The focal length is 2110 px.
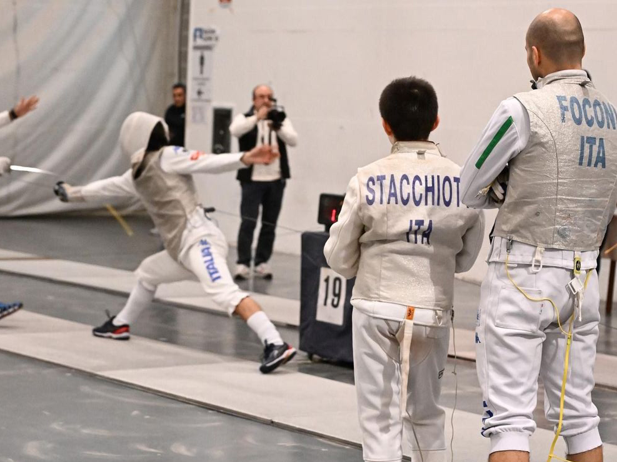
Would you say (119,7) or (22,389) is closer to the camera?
(22,389)

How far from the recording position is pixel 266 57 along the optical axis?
21.7 metres

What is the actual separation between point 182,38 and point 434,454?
21938mm

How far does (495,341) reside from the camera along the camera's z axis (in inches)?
218

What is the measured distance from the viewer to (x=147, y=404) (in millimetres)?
8892

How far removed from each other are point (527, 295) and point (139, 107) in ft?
72.4

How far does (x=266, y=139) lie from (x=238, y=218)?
5051 mm

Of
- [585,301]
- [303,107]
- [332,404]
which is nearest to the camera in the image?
[585,301]

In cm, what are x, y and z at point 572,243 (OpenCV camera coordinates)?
(69, 3, 555)

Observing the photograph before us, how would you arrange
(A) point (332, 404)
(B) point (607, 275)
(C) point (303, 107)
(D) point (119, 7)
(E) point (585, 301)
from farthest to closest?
(D) point (119, 7) → (C) point (303, 107) → (B) point (607, 275) → (A) point (332, 404) → (E) point (585, 301)

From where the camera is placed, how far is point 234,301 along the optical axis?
1058 cm

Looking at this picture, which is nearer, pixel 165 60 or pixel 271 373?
pixel 271 373

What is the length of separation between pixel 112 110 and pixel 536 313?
21631mm

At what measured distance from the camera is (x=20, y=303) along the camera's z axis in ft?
39.9

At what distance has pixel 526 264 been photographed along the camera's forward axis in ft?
18.1

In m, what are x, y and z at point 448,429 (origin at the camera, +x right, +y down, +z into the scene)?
(0.55, 0.79, 8.34)

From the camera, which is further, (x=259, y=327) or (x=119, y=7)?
(x=119, y=7)

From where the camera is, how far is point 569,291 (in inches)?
219

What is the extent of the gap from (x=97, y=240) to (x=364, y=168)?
1623 centimetres

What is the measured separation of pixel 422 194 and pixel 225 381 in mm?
4030

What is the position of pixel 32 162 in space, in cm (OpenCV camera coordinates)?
(-336, -84, 2567)

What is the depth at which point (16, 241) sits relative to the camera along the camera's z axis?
69.5ft

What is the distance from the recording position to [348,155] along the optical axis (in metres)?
20.1
